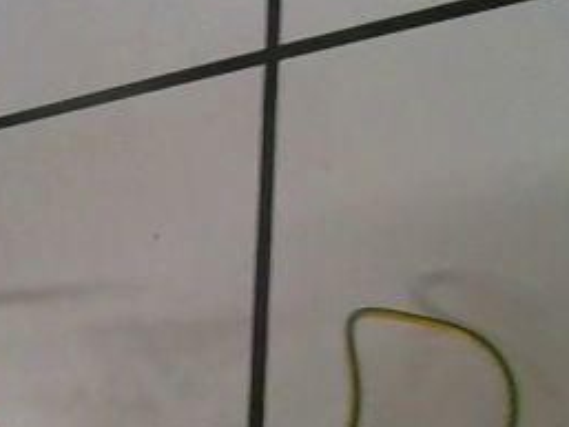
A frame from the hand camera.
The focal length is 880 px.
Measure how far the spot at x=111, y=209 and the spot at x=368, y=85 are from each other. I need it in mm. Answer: Somewhere around 66 millimetres.
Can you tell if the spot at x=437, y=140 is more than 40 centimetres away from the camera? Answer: No
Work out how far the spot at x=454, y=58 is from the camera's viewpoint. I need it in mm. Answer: Around 183 millimetres.
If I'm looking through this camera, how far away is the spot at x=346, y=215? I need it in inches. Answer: The depth is 7.1 inches.
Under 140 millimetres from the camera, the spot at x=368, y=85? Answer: No
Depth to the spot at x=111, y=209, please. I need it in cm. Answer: 20.8 centimetres or so.
